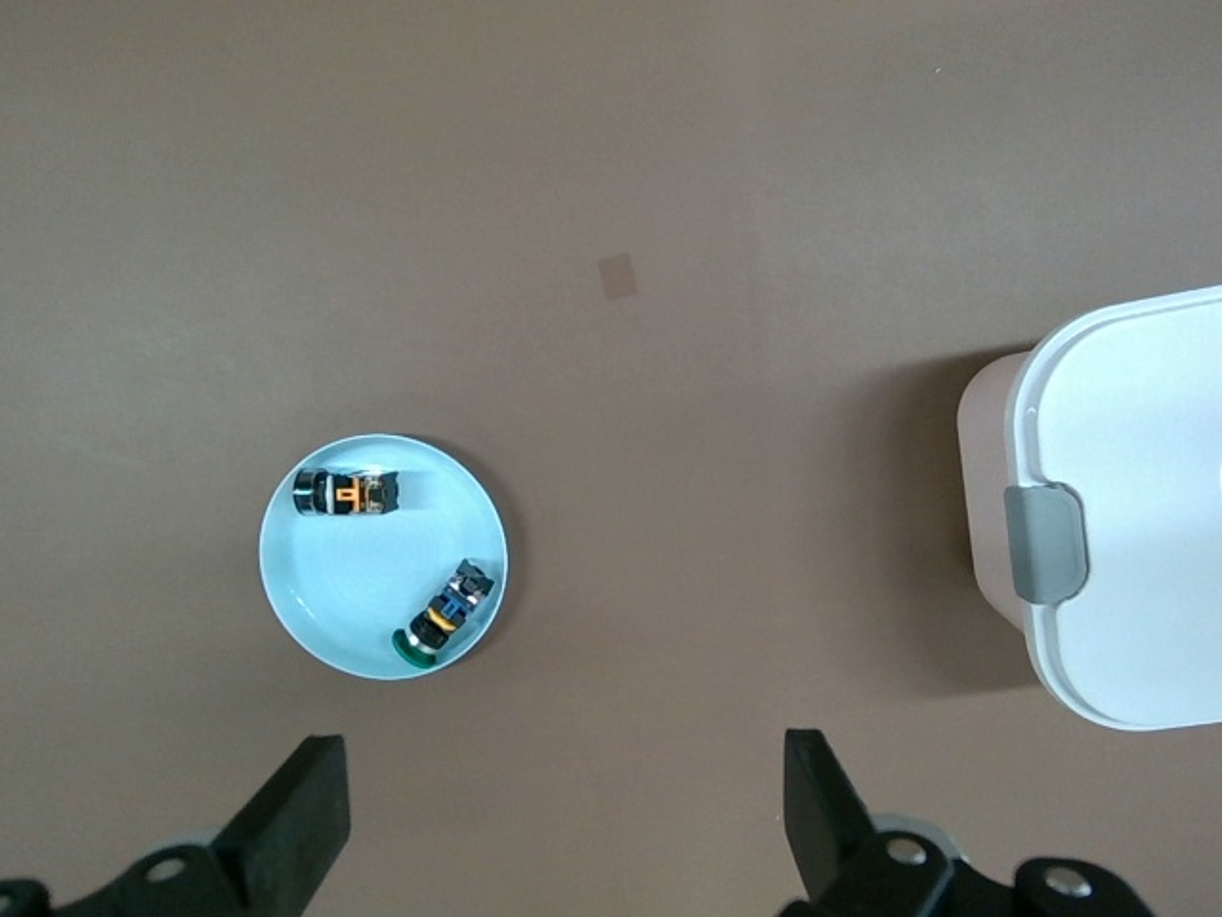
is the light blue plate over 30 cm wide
no

